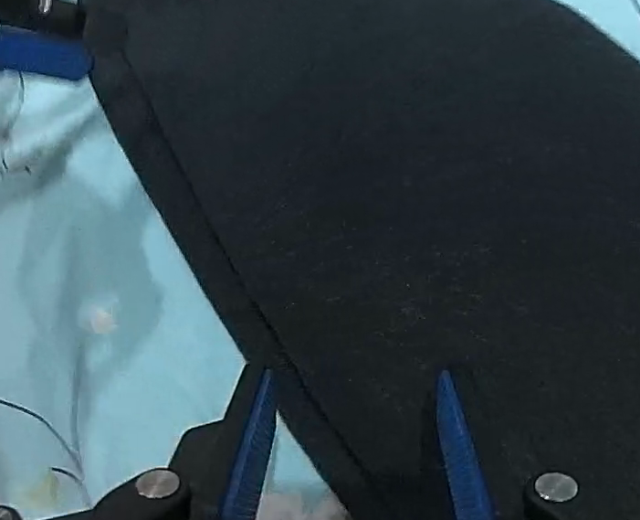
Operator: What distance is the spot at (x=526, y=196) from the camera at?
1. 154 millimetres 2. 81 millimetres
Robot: 1
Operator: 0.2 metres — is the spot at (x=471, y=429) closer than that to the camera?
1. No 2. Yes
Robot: 2
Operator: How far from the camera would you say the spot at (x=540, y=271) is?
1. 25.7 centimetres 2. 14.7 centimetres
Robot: 2
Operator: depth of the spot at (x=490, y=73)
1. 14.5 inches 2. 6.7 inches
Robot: 2
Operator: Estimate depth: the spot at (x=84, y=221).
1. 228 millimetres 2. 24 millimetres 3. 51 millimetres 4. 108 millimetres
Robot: 1
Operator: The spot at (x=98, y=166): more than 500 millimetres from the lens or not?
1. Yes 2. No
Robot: 2
